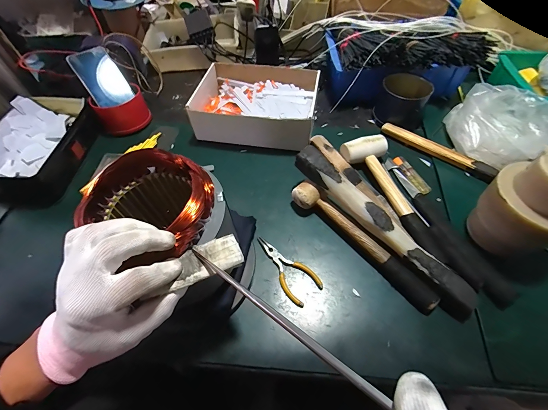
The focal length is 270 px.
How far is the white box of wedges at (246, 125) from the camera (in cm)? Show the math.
Edge pixels: (185, 104), (313, 118)
True size across the line of sight ≈ 27.4 cm
Apparent size = √((313 - 185)² + (118 - 104)²) = 129 px
Depth = focal length × true size / apparent size = 270 × 27.4 / 129 = 57.3 cm
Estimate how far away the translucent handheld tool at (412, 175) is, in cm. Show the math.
Edge pixels: (395, 157), (428, 193)
True size across the line of sight ≈ 9.0 cm
Apparent size = √((428 - 395)² + (193 - 157)²) = 49 px
Depth = focal length × true size / apparent size = 270 × 9.0 / 49 = 49.6 cm
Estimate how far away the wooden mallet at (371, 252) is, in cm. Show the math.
Edge pixels: (295, 186), (434, 308)
True size across the line of sight ≈ 28.1 cm
Apparent size = √((434 - 295)² + (308 - 186)²) = 185 px
Depth = focal length × true size / apparent size = 270 × 28.1 / 185 = 41.0 cm
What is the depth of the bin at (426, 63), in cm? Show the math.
Edge pixels: (327, 60), (489, 63)
True size across the line of sight ≈ 36.4 cm
Apparent size = √((489 - 327)² + (63 - 60)²) = 162 px
Depth = focal length × true size / apparent size = 270 × 36.4 / 162 = 60.7 cm
